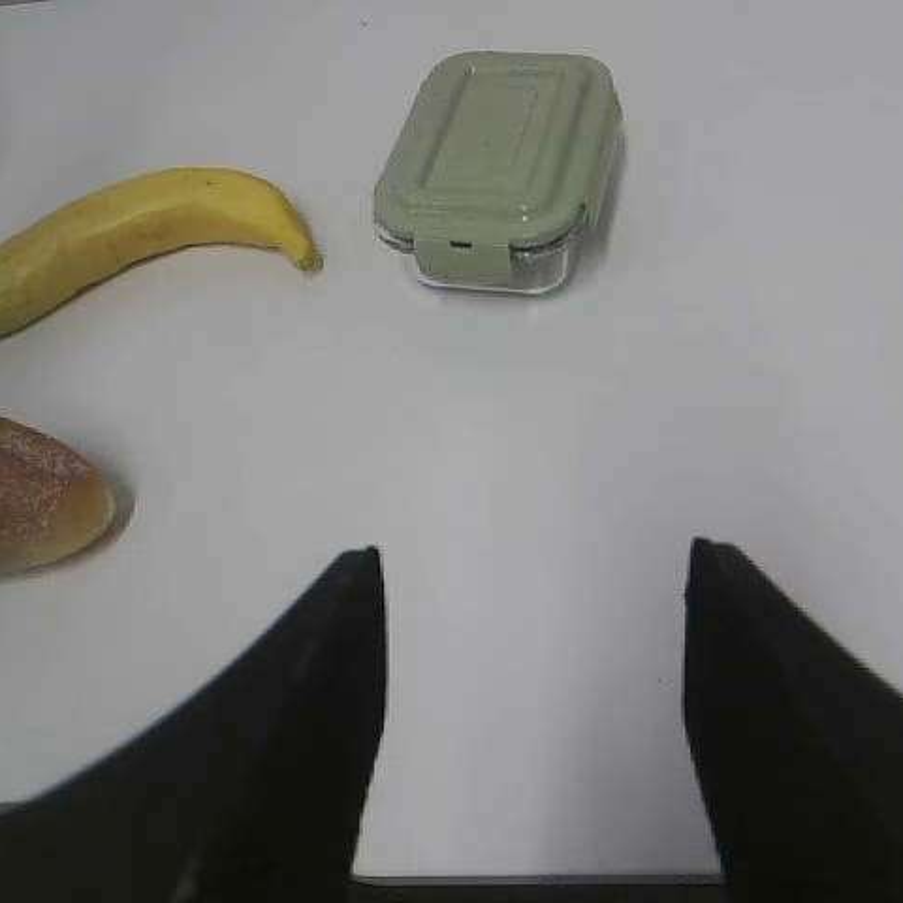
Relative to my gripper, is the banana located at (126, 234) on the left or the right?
Left.

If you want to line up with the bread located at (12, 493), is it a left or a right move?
Left.

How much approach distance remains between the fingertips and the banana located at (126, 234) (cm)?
38.9 centimeters.

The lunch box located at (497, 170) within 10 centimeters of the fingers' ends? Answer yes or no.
No.

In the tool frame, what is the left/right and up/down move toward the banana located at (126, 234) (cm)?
20.6 centimeters left; 4.1 centimeters down.

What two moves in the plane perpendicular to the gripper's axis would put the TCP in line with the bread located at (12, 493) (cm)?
20.0 centimeters left; 10.5 centimeters down.

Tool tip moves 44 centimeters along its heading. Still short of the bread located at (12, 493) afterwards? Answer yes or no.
No.

